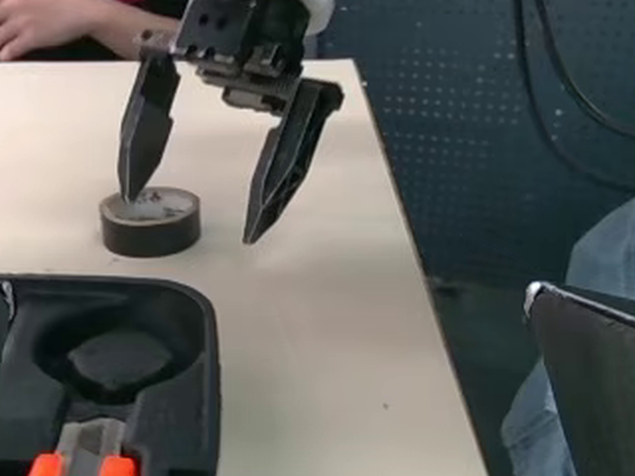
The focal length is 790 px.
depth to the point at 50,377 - 22.9cm
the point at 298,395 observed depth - 27.1cm
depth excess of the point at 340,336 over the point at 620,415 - 22.0cm
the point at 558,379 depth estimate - 10.4cm
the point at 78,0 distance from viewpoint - 84.2cm
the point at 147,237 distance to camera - 36.2cm
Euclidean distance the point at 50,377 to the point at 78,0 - 70.7cm
